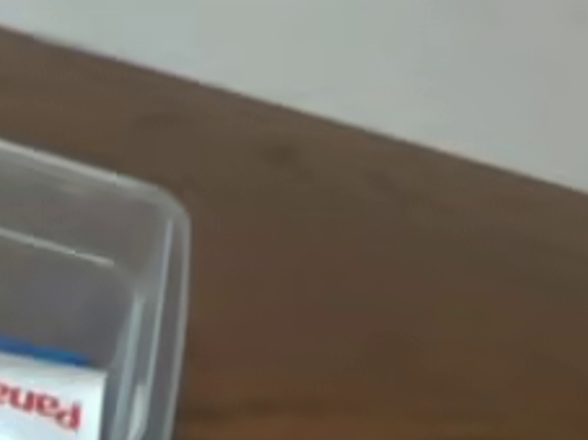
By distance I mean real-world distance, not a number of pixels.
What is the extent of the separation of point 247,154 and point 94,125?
102mm

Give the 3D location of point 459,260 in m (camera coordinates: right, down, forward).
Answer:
(0.100, 0.024, 0.537)

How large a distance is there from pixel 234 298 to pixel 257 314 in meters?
0.014

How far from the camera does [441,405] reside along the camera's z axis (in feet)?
1.356

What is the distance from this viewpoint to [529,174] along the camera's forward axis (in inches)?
26.96

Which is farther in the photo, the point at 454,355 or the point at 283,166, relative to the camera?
the point at 283,166

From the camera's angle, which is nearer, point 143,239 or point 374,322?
point 143,239

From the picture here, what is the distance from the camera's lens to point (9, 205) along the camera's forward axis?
28.4cm

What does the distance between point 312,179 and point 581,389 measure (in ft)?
0.657

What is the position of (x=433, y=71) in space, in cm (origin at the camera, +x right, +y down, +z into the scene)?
(10.1, -11.0, 62.8)

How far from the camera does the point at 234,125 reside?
581mm

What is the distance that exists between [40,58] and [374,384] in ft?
1.054

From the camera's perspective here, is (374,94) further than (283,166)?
Yes

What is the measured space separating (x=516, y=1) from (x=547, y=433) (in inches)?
12.42

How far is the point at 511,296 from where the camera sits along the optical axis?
1.716ft

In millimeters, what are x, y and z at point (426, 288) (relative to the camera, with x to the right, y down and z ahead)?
(73, 38, 493)

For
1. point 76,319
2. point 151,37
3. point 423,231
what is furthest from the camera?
point 151,37

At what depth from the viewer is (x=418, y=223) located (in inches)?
21.88

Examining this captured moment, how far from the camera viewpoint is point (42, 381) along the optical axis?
247 millimetres

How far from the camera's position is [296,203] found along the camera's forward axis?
522 mm

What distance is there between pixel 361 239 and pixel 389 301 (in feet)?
0.187

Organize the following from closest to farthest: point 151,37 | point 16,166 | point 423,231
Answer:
point 16,166 → point 423,231 → point 151,37

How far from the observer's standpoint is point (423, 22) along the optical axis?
23.89 inches
